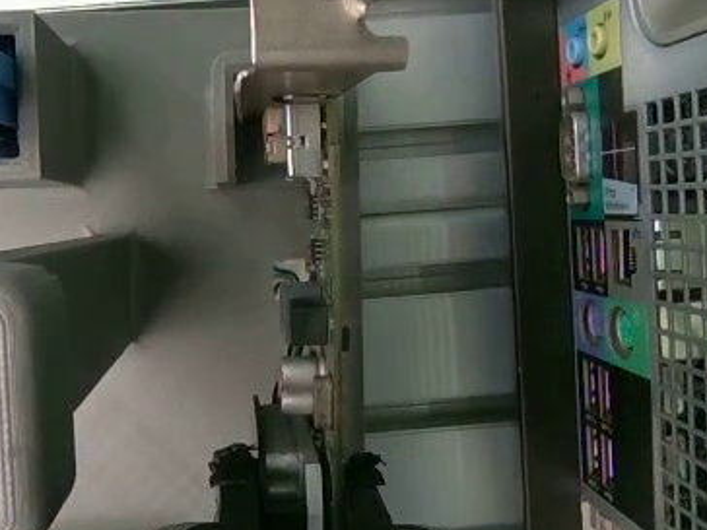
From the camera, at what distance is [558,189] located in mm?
210

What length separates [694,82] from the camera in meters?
0.15

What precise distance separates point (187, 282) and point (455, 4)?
0.359 ft

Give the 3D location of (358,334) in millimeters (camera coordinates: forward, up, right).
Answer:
(223, -20, 1)

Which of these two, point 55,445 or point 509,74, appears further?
point 509,74

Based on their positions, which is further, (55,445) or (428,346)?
(428,346)

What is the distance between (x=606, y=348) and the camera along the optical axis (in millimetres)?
198

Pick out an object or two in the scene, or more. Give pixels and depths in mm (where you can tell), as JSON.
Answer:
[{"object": "tray floor", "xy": [166, 360], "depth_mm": 213}, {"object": "gpu", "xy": [323, 243]}]

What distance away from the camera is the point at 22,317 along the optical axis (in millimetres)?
73

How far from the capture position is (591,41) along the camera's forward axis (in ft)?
0.62

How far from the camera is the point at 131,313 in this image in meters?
0.20

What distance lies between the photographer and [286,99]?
13.6 cm

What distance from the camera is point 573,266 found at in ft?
0.69

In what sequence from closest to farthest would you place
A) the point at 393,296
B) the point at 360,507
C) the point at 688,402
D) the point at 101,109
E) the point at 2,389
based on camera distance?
the point at 2,389, the point at 360,507, the point at 688,402, the point at 101,109, the point at 393,296

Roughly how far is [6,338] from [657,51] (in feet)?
0.47

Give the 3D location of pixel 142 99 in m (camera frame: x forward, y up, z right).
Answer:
(0.208, 0.046, -0.059)

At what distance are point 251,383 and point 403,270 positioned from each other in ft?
0.18

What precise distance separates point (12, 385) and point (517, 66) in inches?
6.61
